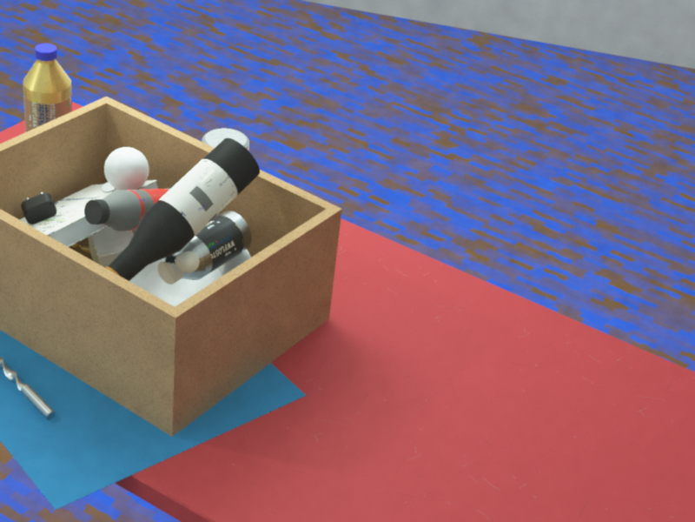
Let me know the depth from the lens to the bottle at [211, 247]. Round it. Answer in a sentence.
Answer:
The distance between the lens and the bottle at [211, 247] is 1.5 metres.
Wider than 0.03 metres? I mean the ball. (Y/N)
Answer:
Y
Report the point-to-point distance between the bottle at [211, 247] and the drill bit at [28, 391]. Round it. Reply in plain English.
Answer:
Straight-line distance, the bottle at [211, 247] to the drill bit at [28, 391]: 0.3 metres.
